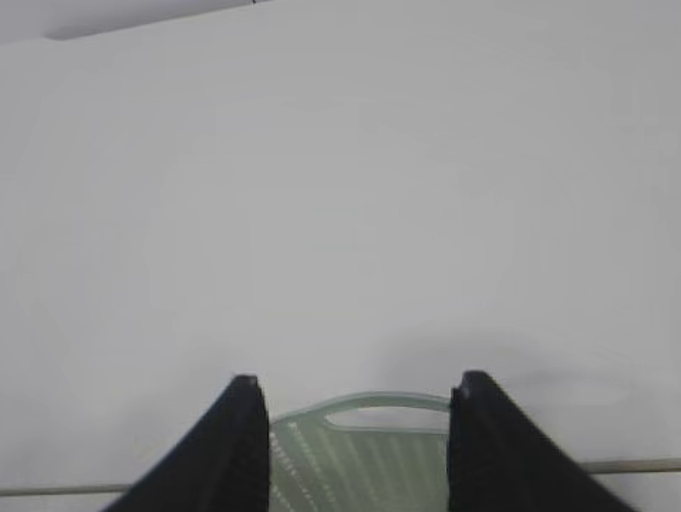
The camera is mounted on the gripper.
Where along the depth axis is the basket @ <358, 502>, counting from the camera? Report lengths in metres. 0.358 m
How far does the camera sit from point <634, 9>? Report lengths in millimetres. 600 mm
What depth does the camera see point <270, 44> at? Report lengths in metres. 0.731 m
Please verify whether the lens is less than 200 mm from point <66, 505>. no
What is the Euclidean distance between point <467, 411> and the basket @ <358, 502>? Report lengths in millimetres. 277 mm
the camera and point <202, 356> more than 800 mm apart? no
